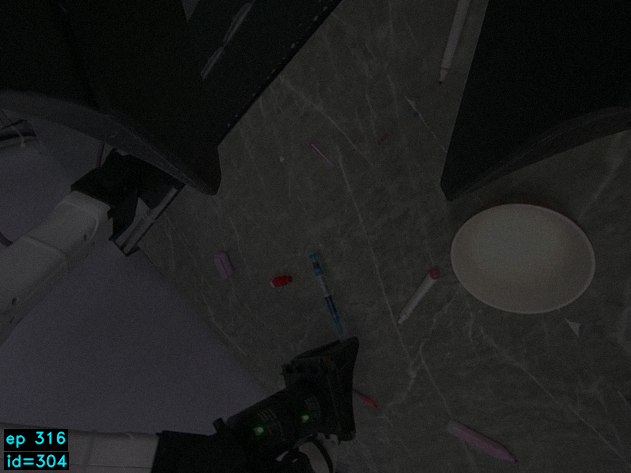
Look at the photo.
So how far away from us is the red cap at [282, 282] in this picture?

58.9 cm

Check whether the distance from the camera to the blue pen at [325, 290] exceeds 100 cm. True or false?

False

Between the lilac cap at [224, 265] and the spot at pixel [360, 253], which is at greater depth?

The lilac cap at [224, 265]

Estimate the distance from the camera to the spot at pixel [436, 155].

39.5 cm

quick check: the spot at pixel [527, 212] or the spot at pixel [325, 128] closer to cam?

The spot at pixel [527, 212]

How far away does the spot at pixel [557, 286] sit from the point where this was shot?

35.2 cm

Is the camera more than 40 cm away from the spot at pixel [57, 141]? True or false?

True

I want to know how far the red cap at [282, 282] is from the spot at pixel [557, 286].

36.3 cm

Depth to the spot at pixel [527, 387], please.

48.3 cm

